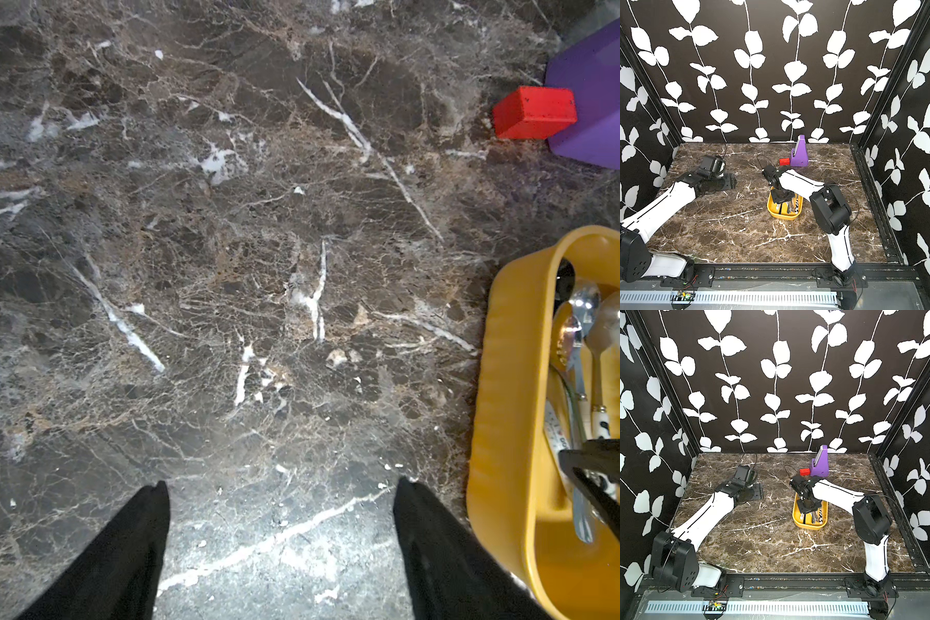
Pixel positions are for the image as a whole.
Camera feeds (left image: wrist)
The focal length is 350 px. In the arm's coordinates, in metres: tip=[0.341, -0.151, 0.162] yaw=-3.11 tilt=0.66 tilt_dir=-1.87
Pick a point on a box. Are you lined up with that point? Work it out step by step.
Box: pixel (502, 429)
Going straight down, the gripper lands at: (223, 414)
Error right in the image ≈ 0.190 m
Error up in the image ≈ -0.013 m
Image right, in the arm's axes = (cos(yaw), sin(yaw)) = (cos(-3.11), sin(-3.11)) = (-1.000, -0.032)
Image up, in the arm's axes = (-sin(yaw), cos(yaw)) = (0.032, -1.000)
Move = error right × image right + error up × image up = 0.190 × (-1.000, -0.032) + (-0.013) × (0.032, -1.000) = (-0.190, 0.007) m
New position = tip + move = (0.341, -0.151) + (-0.190, 0.007) = (0.151, -0.144) m
Distance to move = √((-0.190)² + 0.007²) = 0.190 m
Lined up (within 0.02 m)? 0.190 ≥ 0.02, so no
